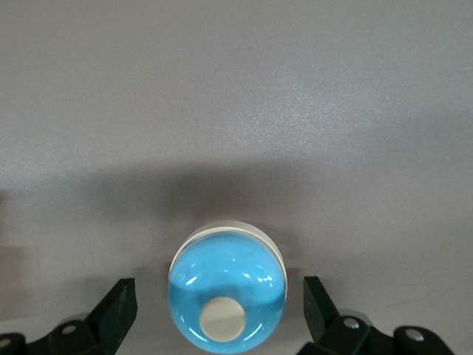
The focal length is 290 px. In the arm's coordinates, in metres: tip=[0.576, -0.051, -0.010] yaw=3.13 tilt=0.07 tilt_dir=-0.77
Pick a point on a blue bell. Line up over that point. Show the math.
Blue bell: at (228, 289)
Spot straight below the gripper: (219, 282)
Offset right in the picture ≈ 0.008 m
Offset up in the picture ≈ 0.013 m (as if seen from straight overhead; perspective puts the point's pixel below the landing spot)
Picture right, in the arm's axes = (cos(yaw), sin(yaw)) = (cos(3.13), sin(3.13)) = (-1.000, 0.012)
Picture up, in the arm's axes = (-sin(yaw), cos(yaw)) = (-0.012, -1.000)
Move = offset right · picture right + offset up · picture up = 0.008 · (-1.000, 0.012) + 0.013 · (-0.012, -1.000) = (-0.008, -0.013) m
Goal = tip + move = (0.576, -0.051) + (-0.008, -0.013) = (0.568, -0.064) m
Distance to move = √((-0.008)² + (-0.013)²) = 0.015 m
Lined up to begin with (within 0.02 m)? 0.015 < 0.02, so yes
